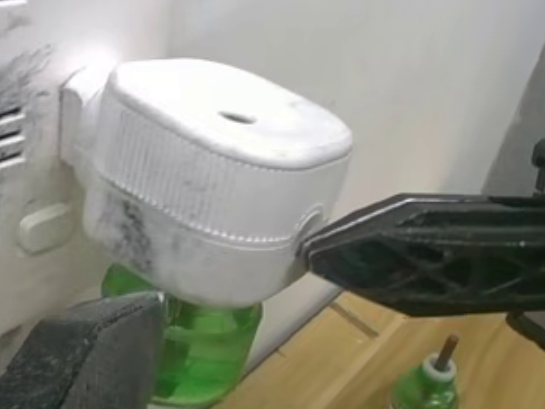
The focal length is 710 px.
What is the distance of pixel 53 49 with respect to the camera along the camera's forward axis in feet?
0.59

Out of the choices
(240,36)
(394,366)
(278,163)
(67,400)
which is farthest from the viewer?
(394,366)

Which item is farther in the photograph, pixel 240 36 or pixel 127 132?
pixel 240 36

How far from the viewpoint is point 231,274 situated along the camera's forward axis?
6.43 inches

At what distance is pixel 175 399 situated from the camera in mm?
189

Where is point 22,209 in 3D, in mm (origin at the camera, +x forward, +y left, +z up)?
(194, 65, -2)

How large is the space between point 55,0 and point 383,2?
0.25 metres

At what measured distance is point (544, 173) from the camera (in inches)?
8.04

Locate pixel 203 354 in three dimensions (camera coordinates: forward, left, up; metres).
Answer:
(0.186, 0.018, -0.039)

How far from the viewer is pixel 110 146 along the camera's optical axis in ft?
0.54

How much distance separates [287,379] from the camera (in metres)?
0.46

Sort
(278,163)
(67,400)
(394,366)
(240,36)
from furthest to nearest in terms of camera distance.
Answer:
(394,366) → (240,36) → (278,163) → (67,400)

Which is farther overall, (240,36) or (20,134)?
(240,36)

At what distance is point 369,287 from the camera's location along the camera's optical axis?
6.85 inches

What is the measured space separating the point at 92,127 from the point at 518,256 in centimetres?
10.8

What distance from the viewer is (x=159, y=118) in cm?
15.7

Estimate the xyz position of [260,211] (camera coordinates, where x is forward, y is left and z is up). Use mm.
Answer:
(158, 2, -2)

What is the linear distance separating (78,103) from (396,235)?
0.279 ft

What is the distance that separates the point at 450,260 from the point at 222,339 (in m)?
0.06

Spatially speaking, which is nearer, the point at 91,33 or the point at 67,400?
the point at 67,400

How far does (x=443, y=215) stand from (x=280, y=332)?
310 millimetres

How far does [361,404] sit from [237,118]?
0.33m

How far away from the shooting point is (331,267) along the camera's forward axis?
0.563ft
